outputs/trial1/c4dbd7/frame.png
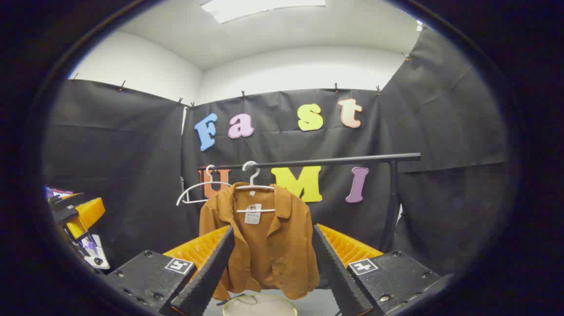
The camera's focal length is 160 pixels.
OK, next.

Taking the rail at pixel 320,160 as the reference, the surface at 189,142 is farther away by 80.7 cm.
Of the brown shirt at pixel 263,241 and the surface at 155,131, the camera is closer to the brown shirt at pixel 263,241.
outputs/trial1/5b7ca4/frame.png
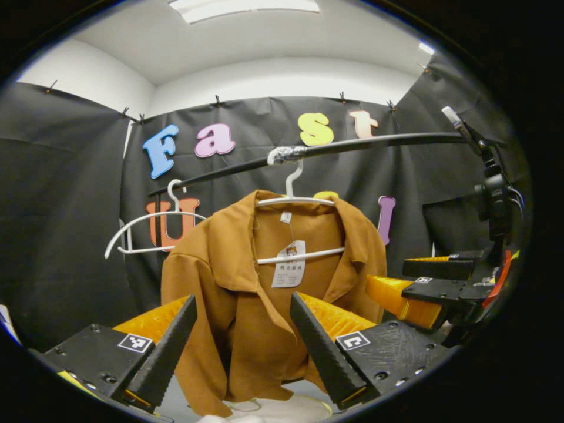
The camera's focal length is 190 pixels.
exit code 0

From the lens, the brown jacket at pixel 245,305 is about 21.8 cm away.
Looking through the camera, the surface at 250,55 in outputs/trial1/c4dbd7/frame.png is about 185.5 cm away.
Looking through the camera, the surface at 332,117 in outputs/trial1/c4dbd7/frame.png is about 116.3 cm away.
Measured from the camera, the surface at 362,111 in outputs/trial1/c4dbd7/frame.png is 114.5 cm away.
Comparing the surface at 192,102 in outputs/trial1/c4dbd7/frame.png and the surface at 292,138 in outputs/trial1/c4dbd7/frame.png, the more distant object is the surface at 192,102 in outputs/trial1/c4dbd7/frame.png.
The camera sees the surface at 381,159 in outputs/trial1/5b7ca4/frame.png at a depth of 85.6 cm.
